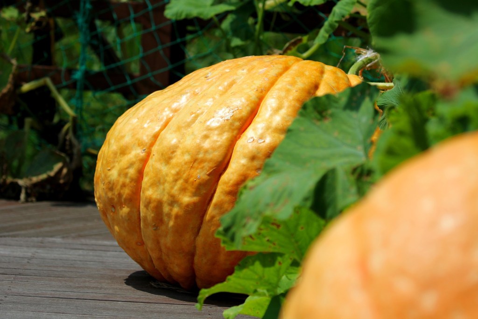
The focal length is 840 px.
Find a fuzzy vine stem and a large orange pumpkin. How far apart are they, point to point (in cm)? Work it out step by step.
Fuzzy vine stem: at (364, 65), depth ≈ 144.1 cm
Large orange pumpkin: at (200, 159), depth ≈ 121.9 cm
Difference in the image plane ≈ 31.5 cm
Depth difference = 144.1 - 121.9 = 22.2 cm
Total distance = √(difference in the image plane² + depth difference²) = √(31.5² + 22.2²) = 38.5 cm
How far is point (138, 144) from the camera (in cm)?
129.9
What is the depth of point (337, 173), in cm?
79.9
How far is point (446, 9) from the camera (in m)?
0.72
